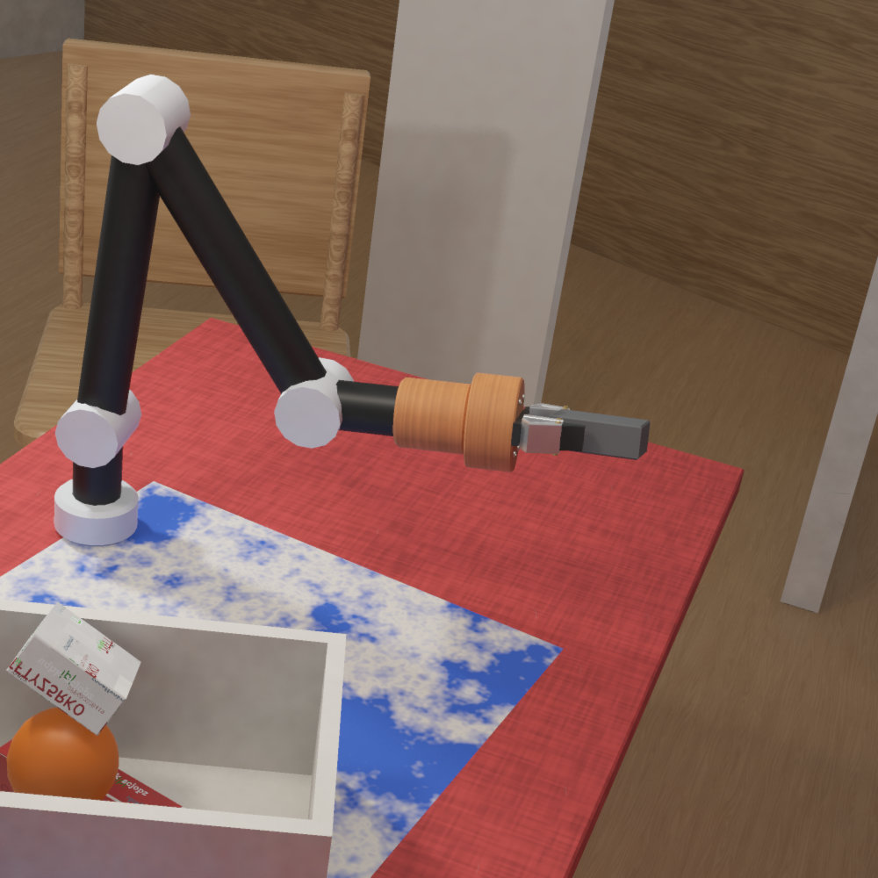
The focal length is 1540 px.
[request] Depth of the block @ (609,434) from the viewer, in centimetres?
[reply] Approximately 121.2 cm.
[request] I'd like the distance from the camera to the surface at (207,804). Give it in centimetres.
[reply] Roughly 106.4 cm from the viewpoint.
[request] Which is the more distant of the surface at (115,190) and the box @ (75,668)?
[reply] the surface at (115,190)
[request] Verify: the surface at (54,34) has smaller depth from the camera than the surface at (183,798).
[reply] Nope
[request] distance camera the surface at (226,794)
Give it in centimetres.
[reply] About 107.5 cm.
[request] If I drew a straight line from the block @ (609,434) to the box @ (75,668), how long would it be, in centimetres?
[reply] Roughly 47.0 cm.
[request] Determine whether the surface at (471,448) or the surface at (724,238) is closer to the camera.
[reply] The closer one is the surface at (471,448).
